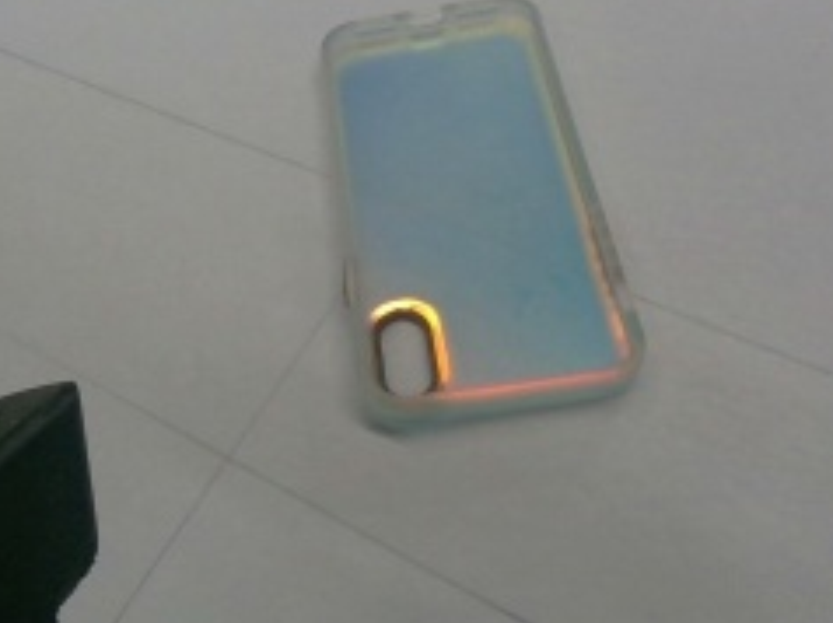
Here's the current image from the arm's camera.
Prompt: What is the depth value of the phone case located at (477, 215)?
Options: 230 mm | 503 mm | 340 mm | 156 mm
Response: 230 mm

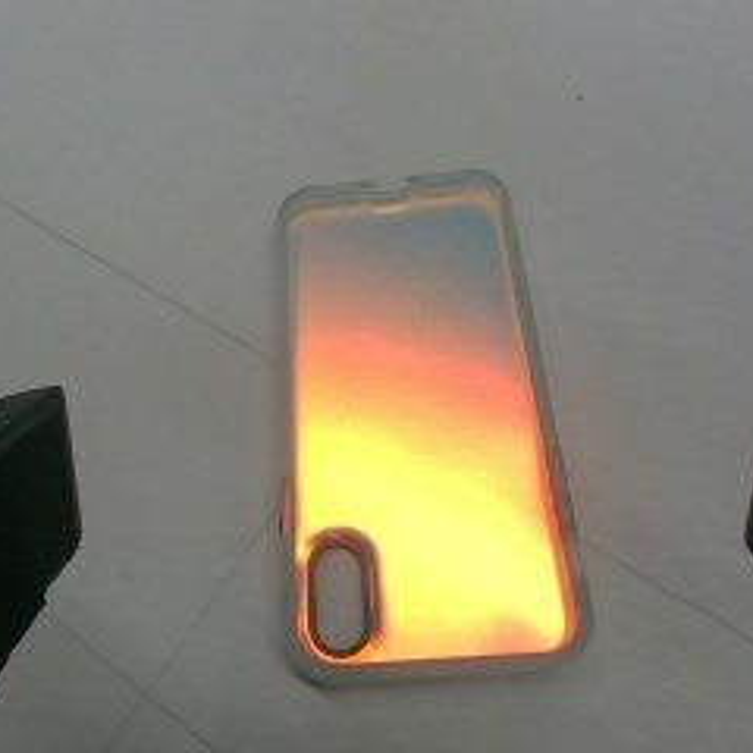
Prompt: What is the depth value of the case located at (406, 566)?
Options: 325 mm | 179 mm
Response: 179 mm

